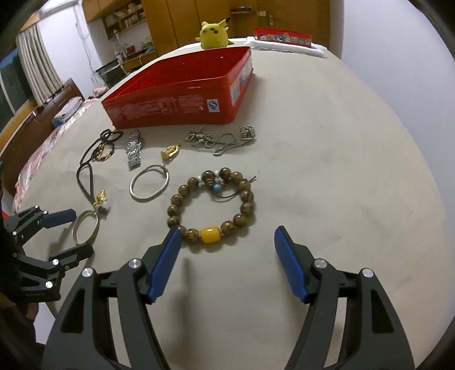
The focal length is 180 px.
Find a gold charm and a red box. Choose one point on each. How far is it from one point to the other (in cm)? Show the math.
Gold charm: pixel (169, 153), depth ≈ 19.7 cm
Red box: pixel (199, 88), depth ≈ 18.6 cm
Difference in the image plane ≈ 8.8 cm
Depth difference = 19.7 - 18.6 = 1.1 cm
Total distance = √(difference in the image plane² + depth difference²) = √(8.8² + 1.1²) = 8.9 cm
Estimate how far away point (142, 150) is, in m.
0.218
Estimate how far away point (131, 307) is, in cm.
4.6
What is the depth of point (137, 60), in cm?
183.2
